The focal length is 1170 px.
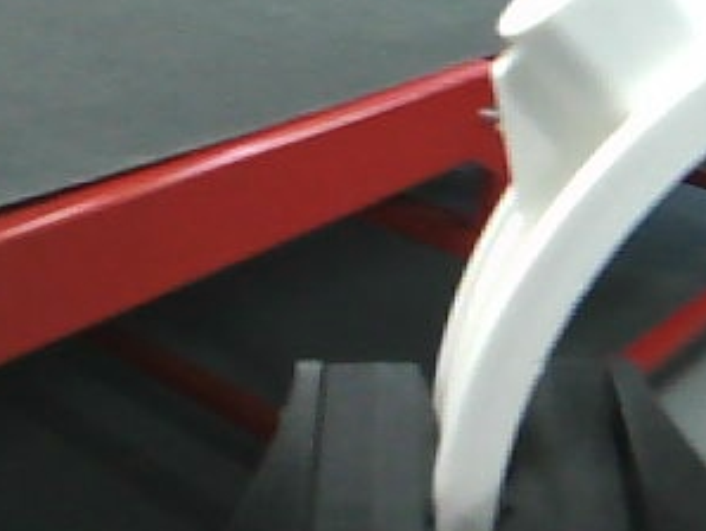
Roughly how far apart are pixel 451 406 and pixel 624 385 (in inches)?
0.73

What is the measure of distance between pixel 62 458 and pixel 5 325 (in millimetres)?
1362

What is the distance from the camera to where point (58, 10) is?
1159 millimetres

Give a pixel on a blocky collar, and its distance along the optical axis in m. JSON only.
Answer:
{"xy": [652, 74], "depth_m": 0.095}

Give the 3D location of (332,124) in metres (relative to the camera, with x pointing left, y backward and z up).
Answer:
(0.018, -0.975, 0.117)

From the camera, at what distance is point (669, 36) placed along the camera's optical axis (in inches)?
3.76

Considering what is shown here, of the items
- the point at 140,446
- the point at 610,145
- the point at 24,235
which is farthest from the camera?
the point at 140,446

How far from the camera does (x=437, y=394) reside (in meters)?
0.108

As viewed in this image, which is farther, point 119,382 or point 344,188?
point 119,382

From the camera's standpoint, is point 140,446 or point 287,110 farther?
point 140,446

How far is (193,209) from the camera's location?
3.062 feet

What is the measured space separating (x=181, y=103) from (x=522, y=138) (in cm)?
91.5

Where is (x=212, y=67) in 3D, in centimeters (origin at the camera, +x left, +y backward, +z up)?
(12.5, -103.9, 17.4)

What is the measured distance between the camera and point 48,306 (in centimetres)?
83.2

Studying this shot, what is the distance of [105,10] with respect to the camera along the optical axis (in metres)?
1.161

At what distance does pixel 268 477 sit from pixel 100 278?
2.570 ft

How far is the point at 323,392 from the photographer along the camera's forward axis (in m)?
0.112

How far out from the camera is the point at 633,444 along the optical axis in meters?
0.097
